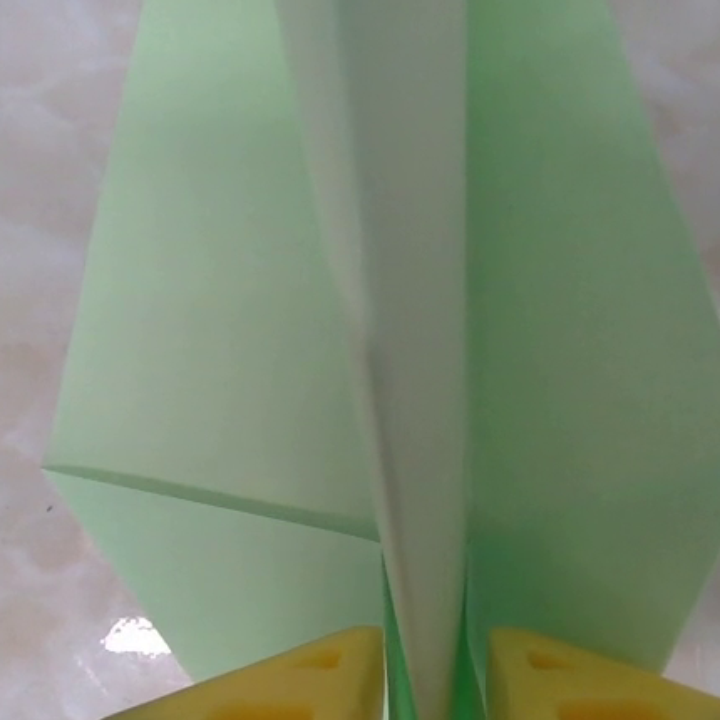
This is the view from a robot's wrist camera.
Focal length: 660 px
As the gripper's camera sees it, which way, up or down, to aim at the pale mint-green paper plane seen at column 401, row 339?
up
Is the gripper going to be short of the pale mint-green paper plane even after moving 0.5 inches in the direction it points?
yes
